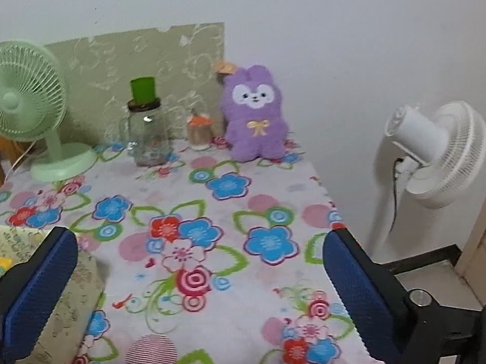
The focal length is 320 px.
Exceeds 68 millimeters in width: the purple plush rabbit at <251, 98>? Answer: yes
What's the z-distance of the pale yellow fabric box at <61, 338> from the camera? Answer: 25.5 centimeters
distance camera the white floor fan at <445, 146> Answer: 58.9 centimeters
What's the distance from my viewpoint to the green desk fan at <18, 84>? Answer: 51.9 centimeters
